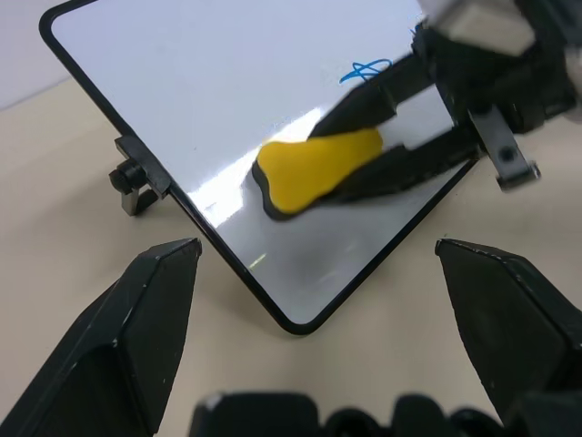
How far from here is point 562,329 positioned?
61mm

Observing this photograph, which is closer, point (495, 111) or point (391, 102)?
point (495, 111)

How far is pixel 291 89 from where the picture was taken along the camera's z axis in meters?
0.202

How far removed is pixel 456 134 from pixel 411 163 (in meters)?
0.023

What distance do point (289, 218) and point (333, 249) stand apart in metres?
0.028

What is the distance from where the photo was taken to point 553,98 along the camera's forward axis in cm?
14.0

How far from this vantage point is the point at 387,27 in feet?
0.778

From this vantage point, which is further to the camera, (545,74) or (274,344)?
(274,344)

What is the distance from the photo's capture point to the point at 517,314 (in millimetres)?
70

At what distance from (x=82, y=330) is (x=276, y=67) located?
7.03 inches

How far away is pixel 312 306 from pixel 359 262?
3.5 cm

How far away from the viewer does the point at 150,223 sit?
0.257 m

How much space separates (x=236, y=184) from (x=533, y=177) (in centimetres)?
13.1

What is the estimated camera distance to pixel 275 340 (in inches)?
7.11

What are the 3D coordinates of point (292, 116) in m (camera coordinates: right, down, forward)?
(0.001, -0.057, 0.197)

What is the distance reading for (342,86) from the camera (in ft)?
0.699

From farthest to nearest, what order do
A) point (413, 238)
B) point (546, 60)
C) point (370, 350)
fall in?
1. point (413, 238)
2. point (370, 350)
3. point (546, 60)

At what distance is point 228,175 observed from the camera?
0.178 m

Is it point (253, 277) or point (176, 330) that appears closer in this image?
point (176, 330)

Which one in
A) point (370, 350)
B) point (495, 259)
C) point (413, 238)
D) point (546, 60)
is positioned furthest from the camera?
point (413, 238)

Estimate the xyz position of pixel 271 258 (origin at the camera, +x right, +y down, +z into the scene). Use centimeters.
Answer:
(-0.9, 1.8, 17.5)

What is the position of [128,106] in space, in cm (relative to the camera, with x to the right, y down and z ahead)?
(-7.7, -5.4, 16.9)
